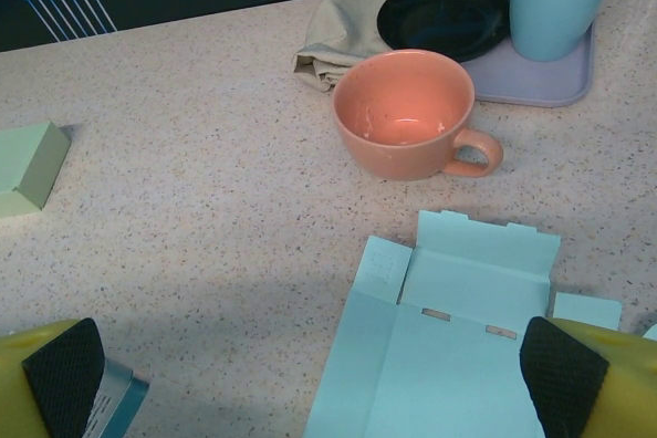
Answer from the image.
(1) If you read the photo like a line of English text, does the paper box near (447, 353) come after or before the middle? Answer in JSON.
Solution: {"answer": "after"}
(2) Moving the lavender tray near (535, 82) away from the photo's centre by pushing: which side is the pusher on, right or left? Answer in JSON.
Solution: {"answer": "left"}
